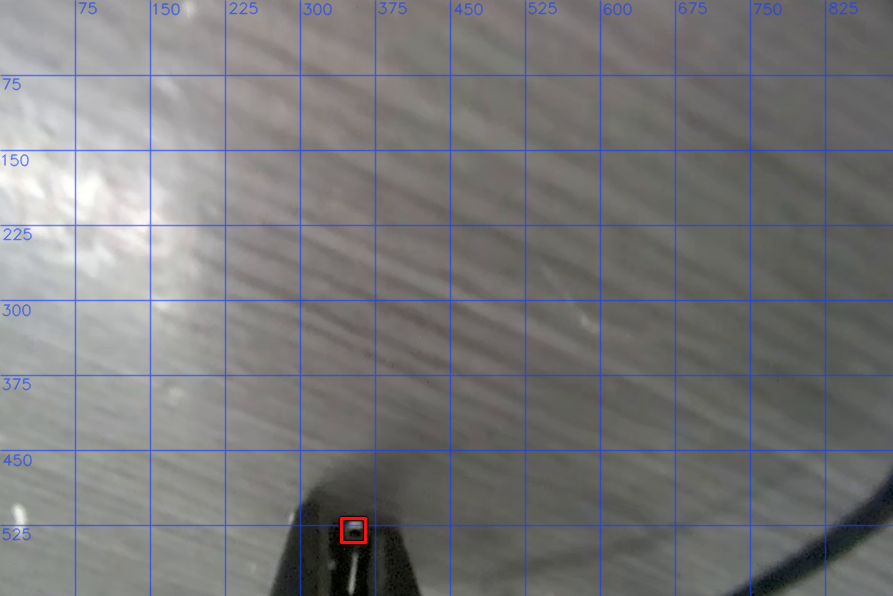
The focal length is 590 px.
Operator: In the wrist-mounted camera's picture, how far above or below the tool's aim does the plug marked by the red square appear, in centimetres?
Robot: up: 0.4 cm
